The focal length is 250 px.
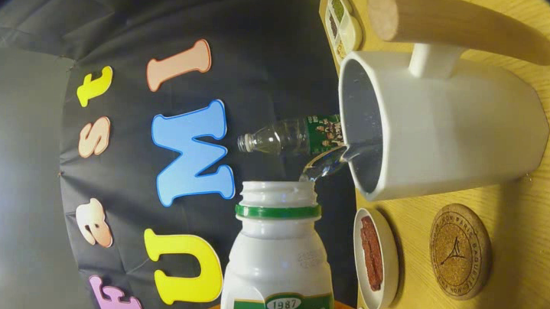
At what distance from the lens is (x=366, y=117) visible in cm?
13.6

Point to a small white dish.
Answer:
[377, 259]

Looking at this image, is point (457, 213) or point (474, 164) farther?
point (457, 213)

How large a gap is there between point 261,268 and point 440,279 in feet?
0.716

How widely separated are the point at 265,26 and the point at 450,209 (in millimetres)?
877

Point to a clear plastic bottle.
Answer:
(294, 136)

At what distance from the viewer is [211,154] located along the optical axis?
0.769 metres

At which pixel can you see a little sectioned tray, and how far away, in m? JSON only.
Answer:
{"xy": [343, 22], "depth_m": 0.403}

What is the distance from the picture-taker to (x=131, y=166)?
812mm

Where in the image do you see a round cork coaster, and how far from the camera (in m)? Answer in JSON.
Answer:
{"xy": [460, 250], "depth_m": 0.163}

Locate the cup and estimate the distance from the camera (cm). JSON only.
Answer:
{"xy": [442, 125], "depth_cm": 8.4}

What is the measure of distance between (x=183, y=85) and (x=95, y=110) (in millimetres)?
462

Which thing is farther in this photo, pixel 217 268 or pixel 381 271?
pixel 217 268

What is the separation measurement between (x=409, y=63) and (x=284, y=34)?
83.3cm

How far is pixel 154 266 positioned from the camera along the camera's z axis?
2.461 ft

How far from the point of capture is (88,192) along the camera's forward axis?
838 millimetres

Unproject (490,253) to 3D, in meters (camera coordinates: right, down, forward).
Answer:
(0.164, 0.073, 0.122)

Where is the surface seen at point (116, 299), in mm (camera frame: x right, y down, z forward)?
(-716, 673, 757)

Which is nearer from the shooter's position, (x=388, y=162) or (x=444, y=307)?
(x=388, y=162)

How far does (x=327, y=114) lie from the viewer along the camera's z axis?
0.733m

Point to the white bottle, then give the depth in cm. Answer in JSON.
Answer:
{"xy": [277, 301], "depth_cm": 8.4}

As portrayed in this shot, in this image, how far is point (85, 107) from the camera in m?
0.894

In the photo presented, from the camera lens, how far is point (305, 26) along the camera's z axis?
78.3cm
